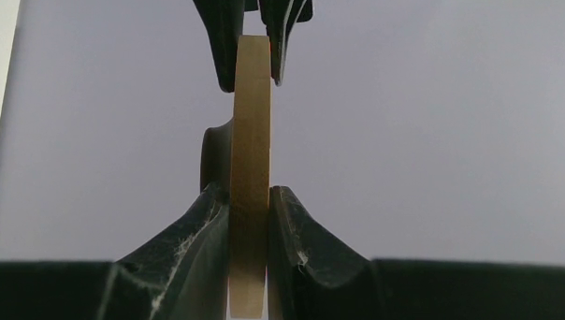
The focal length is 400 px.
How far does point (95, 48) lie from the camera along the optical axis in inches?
29.39

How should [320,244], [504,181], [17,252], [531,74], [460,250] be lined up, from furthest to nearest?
[531,74] → [504,181] → [460,250] → [17,252] → [320,244]

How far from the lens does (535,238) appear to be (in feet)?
2.84

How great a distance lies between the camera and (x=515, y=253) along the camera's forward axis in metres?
0.85

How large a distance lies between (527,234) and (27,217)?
3.137 feet

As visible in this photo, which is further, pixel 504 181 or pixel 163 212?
pixel 504 181

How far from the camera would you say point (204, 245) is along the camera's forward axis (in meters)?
0.09

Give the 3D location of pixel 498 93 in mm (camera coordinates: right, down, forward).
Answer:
(477, -150, 919)

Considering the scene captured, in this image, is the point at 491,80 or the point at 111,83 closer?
the point at 111,83

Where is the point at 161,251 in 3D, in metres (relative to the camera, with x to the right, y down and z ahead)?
(-0.025, 0.019, 0.082)

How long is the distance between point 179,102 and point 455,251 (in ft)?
2.00

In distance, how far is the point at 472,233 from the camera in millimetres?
835

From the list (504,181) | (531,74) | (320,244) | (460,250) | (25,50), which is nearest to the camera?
(320,244)

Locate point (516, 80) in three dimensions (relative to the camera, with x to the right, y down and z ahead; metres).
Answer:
(0.530, -0.180, 0.938)

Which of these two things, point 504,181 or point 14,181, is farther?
point 504,181

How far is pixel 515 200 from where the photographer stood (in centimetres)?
87.4

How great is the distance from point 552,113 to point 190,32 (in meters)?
0.82

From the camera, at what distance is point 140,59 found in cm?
76.4

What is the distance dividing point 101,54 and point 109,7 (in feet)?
0.35

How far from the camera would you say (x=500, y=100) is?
3.008 ft

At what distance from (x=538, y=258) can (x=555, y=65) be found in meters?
0.45

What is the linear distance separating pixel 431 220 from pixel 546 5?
64.0 cm

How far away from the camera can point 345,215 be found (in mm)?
778
